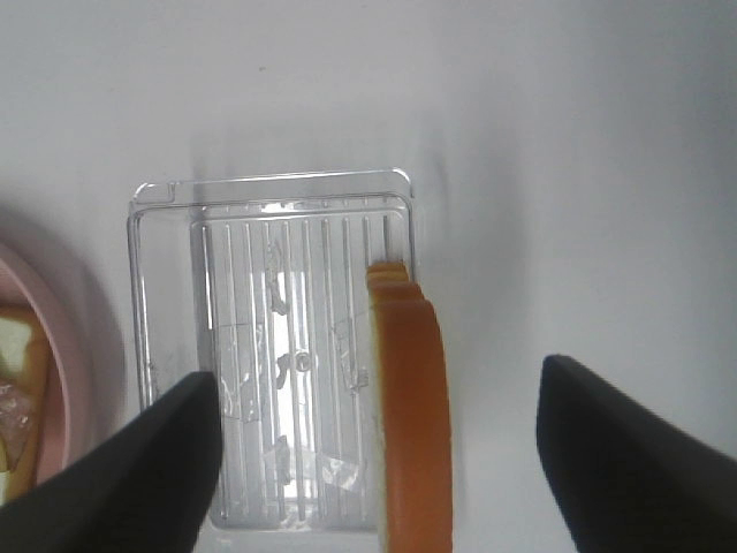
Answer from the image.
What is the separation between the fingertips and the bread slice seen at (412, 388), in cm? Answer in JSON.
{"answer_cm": 5.2}
